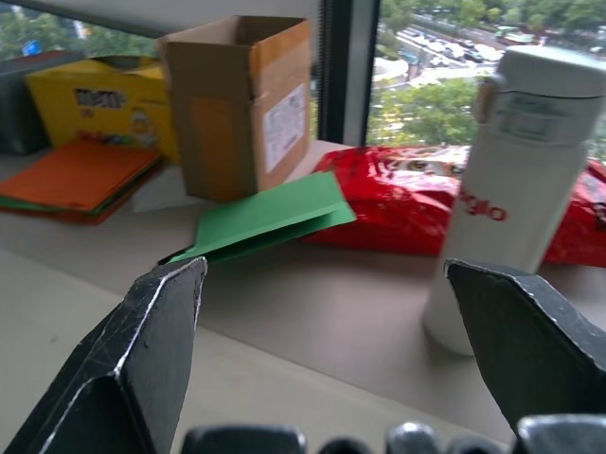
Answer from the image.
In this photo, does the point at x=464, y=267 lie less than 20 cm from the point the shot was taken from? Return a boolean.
True

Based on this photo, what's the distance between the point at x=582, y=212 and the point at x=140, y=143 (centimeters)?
They're about 52.0 cm apart.

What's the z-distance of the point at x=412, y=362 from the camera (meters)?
Depth: 0.267 m.

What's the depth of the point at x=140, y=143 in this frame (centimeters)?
It's 51.4 cm away.

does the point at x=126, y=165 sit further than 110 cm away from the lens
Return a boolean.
False

